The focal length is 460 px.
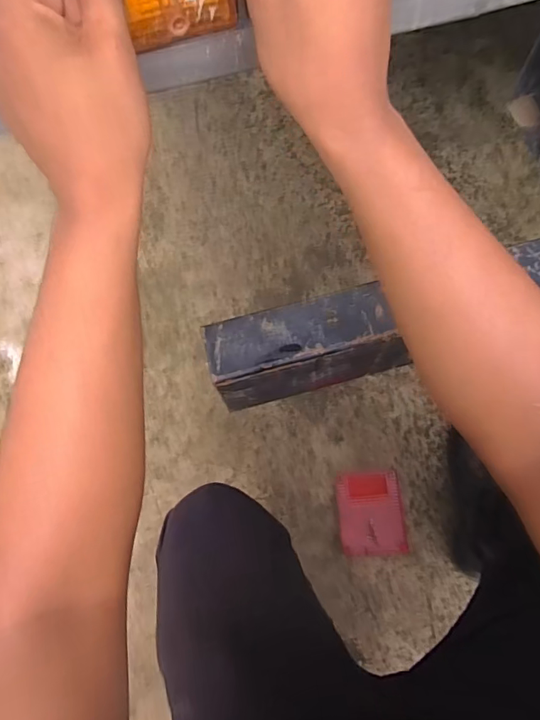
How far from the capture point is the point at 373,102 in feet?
0.806

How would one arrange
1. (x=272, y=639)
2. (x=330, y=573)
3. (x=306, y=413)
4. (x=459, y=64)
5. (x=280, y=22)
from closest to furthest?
(x=280, y=22)
(x=272, y=639)
(x=330, y=573)
(x=306, y=413)
(x=459, y=64)

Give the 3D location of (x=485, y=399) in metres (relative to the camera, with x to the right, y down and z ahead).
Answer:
(0.132, 0.024, 0.283)

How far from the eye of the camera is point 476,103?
1.116 m

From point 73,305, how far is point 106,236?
4.3cm

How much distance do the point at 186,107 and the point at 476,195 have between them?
0.746m

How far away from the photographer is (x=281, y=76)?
0.819 feet

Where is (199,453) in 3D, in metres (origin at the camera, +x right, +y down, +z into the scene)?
(-0.138, 0.185, 0.910)

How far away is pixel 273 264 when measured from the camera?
102.6cm

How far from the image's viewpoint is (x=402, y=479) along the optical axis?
866mm

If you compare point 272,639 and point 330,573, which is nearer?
point 272,639

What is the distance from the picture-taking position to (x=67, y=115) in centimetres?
23.1

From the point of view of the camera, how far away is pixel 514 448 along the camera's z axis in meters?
0.281

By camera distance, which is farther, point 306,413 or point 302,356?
point 306,413

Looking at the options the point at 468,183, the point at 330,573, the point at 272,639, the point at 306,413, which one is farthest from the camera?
the point at 468,183

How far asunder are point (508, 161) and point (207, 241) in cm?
72.7

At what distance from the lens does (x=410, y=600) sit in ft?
2.630

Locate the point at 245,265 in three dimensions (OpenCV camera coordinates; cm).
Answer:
(-5.4, -21.0, 102.7)

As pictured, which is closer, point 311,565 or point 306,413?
point 311,565

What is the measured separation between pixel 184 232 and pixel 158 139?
0.281 metres

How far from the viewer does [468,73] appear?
1.187 meters

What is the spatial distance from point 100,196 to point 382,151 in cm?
15.6

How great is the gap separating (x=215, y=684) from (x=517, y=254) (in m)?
0.513
